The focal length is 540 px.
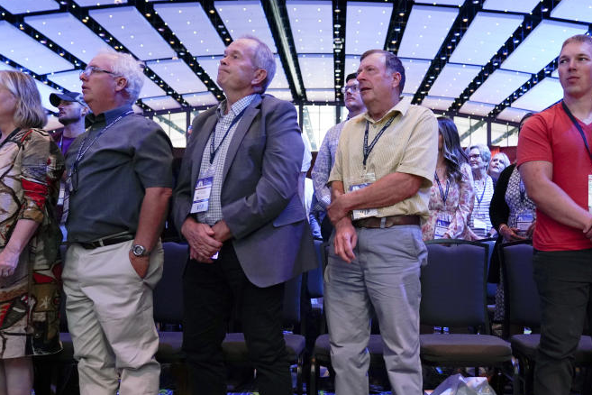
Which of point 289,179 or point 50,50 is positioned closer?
point 289,179

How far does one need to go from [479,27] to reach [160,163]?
9982mm

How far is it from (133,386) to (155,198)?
2.56ft

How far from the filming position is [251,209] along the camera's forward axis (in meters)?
2.05

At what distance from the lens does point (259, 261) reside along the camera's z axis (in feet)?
6.80

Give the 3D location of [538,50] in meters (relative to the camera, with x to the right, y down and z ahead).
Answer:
(5.04, -3.06, 11.17)

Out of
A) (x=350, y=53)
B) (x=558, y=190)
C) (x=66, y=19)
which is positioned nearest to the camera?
(x=558, y=190)

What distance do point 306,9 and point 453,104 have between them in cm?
726

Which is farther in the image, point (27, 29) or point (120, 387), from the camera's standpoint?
point (27, 29)

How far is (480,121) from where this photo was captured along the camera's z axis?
17.6 m

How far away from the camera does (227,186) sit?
217cm

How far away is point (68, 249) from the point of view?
243 centimetres

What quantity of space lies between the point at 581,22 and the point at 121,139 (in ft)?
32.3

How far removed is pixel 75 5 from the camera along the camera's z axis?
10.5 metres

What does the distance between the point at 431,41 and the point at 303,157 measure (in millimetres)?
10718

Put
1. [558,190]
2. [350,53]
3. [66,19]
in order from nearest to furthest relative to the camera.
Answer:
[558,190] → [66,19] → [350,53]

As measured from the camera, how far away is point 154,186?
7.61 feet

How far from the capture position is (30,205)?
2.35 m

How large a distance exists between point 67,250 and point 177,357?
665mm

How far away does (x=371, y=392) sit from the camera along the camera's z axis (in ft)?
10.5

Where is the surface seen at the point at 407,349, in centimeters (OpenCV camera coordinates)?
(43, 58, 204)

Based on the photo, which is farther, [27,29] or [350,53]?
[350,53]

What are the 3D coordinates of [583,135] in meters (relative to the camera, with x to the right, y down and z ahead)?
(1.16, -0.25, 2.13)
